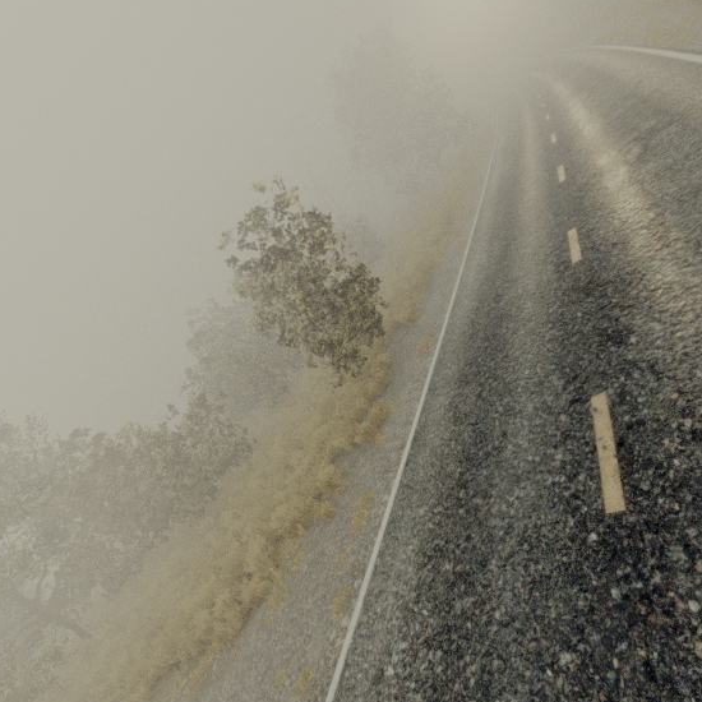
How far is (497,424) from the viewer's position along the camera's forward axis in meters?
5.86

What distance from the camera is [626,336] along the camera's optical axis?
5.01 meters

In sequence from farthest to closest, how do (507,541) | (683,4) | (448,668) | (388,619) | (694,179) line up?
1. (683,4)
2. (694,179)
3. (388,619)
4. (507,541)
5. (448,668)

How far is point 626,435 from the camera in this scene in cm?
408

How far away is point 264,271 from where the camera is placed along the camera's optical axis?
33.9 ft

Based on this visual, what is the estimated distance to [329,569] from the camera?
7.22 m

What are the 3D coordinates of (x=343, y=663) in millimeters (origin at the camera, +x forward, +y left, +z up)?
(5205, 81, -3816)

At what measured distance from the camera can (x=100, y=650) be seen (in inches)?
541

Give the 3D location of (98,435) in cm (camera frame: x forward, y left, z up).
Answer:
(1770, 1072, -356)

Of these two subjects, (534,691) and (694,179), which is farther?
(694,179)

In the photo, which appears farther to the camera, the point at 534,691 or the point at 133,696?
the point at 133,696

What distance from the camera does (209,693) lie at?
791 centimetres

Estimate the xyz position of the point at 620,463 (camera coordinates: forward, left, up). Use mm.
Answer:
(3918, -2575, -1064)

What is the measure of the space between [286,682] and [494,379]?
543 centimetres

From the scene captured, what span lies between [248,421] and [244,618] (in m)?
16.7

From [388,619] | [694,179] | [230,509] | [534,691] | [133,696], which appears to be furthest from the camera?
[230,509]

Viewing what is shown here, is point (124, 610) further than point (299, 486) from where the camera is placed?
Yes

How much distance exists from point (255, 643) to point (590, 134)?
15.2m

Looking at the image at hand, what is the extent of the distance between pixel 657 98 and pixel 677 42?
4.26 m

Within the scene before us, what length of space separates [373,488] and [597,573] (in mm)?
4897

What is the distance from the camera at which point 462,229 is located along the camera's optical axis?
1744 cm

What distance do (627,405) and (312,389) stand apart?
13751mm

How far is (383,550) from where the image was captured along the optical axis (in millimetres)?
6098
